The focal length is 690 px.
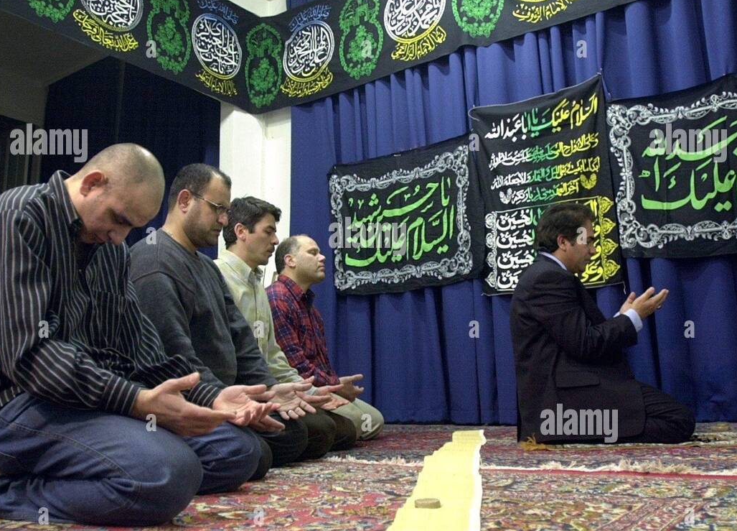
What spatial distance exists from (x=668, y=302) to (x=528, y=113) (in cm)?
140

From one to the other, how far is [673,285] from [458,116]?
1.77 m

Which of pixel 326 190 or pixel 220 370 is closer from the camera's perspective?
pixel 220 370

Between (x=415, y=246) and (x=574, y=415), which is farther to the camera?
(x=415, y=246)

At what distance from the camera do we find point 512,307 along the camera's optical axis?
306 centimetres

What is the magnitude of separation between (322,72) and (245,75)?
684 millimetres

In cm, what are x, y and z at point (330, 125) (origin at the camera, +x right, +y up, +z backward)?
(-29, 106, -526)

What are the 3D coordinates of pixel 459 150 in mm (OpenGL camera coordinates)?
(594, 748, -4533)

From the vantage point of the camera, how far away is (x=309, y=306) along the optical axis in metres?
3.50

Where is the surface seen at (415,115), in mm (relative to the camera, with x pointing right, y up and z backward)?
(330, 1045, -4851)

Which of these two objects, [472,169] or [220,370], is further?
[472,169]

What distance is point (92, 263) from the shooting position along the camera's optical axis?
170cm

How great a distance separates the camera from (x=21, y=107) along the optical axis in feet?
21.8

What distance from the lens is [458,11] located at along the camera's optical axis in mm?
4661

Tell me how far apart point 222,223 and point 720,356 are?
2577mm

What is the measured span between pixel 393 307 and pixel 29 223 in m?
3.46

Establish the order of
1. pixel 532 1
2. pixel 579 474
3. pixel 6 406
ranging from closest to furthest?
pixel 6 406 < pixel 579 474 < pixel 532 1

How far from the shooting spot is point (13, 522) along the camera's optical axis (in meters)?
1.50

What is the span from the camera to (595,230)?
385cm

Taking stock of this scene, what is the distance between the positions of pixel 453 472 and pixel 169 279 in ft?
3.55

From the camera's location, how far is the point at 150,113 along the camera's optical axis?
597 centimetres

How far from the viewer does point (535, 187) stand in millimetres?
4145

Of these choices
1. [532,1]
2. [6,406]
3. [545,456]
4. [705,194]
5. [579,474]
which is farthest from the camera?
[532,1]
